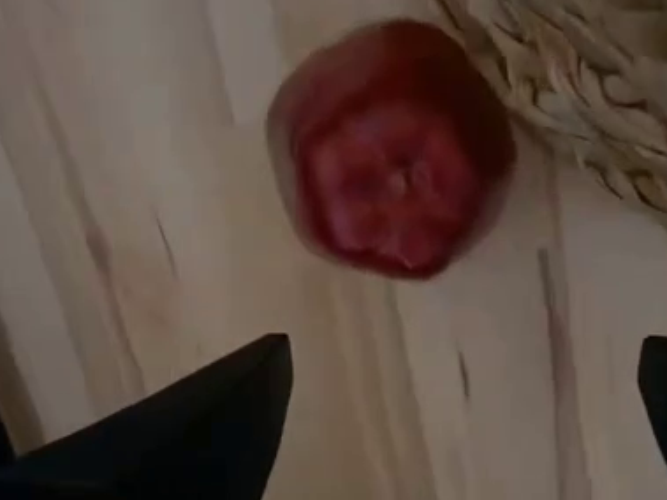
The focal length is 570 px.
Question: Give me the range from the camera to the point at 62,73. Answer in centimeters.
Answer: 21.7

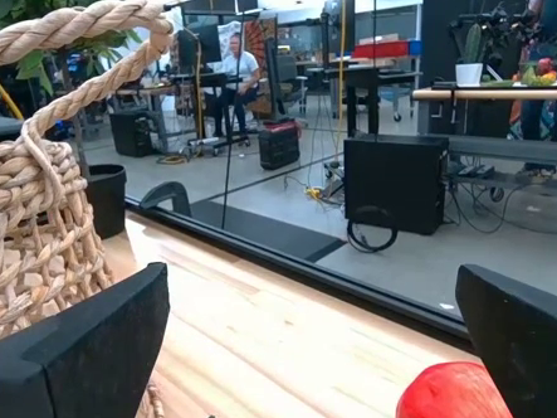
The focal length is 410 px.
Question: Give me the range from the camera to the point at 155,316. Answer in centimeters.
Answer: 9.4

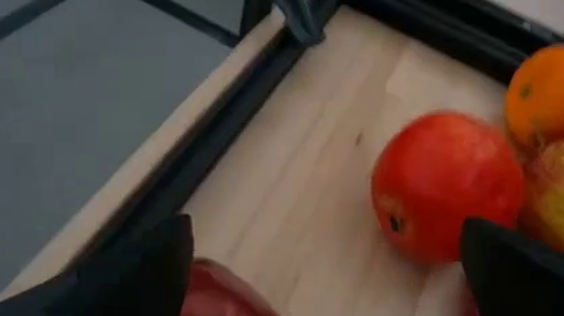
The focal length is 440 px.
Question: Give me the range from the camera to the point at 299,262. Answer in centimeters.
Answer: 21.0

